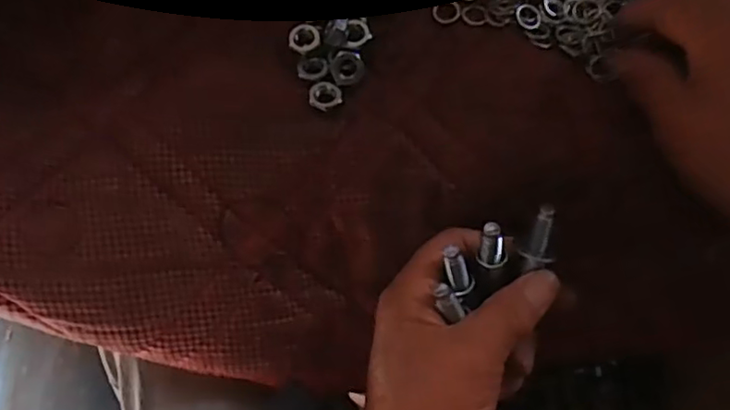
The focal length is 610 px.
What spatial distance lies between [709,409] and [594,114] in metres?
0.319

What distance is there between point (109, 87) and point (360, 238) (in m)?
0.143

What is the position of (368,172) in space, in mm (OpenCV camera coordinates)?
(2, -16, 298)

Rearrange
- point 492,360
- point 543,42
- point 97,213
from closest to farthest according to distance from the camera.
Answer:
point 492,360, point 97,213, point 543,42

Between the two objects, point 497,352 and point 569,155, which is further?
point 569,155

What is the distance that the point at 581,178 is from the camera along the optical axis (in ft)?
0.963

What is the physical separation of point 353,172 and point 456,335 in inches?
3.75

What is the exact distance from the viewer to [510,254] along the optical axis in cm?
26.8

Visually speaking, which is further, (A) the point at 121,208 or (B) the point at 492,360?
(A) the point at 121,208

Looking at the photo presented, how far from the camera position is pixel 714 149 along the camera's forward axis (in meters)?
0.242

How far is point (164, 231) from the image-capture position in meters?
0.290

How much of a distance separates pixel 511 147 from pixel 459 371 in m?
0.111

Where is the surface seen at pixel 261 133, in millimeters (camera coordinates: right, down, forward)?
(-51, -35, 300)

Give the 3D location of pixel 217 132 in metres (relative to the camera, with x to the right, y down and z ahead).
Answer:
(-0.072, -0.035, 0.300)

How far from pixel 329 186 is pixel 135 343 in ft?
0.390

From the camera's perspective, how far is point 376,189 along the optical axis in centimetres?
29.8

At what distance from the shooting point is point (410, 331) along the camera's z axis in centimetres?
25.2

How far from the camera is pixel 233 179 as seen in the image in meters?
0.297

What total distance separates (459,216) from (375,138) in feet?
0.183

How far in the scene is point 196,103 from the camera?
303 millimetres

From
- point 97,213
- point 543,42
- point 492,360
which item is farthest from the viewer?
point 543,42

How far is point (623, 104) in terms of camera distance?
291 millimetres
